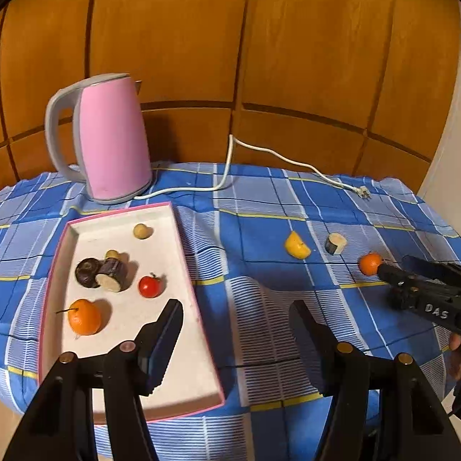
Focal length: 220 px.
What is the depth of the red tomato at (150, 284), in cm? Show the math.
True size ≈ 2.6 cm
Opposite edges: (148, 275), (153, 298)
Size in the image = √((153 − 148)² + (298 − 275)²) = 24 px
Distance from the camera = focal length × true size / size in the image = 220 × 2.6 / 24 = 23.8 cm
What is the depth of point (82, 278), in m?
0.221
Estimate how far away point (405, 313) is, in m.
0.256
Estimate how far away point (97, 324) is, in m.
0.191
